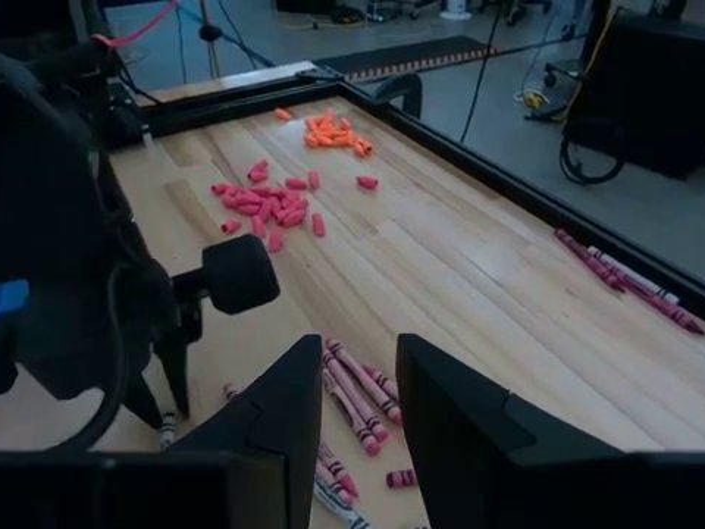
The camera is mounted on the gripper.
**Question:** Up or down, and how much, to bring the fingers in line with the purple crayon at [403, 478] in the wrist camera picture, in meters?
**Answer:** Down: 0.160 metres

**Question:** What is the red-pink crayon at [387, 403]'s position relative to the fingertips, in the tool frame, in meters?
**Answer:** Right: 0.036 metres, down: 0.141 metres, forward: 0.171 metres

**Question:** What lateral correction lines the TCP up with the purple crayon at [403, 478], in meters?
**Answer:** Right: 0.040 metres

**Question:** Report the distance the purple crayon at [403, 478] lies ahead of the fingertips along the gripper's heading. Measure in meters.
**Answer:** Approx. 0.124 metres

